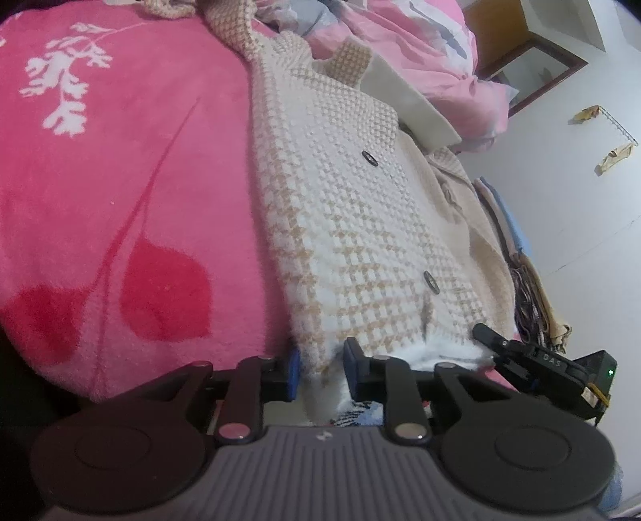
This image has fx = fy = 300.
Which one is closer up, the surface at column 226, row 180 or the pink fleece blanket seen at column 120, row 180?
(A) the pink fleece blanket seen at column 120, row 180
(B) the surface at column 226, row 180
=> (A)
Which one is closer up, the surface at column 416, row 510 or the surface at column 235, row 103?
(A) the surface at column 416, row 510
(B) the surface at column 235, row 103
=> (A)
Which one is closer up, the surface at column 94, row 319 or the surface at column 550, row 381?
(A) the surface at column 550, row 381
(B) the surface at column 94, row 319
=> (B)
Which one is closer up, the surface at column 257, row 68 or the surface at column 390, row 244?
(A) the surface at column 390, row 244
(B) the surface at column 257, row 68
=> (A)
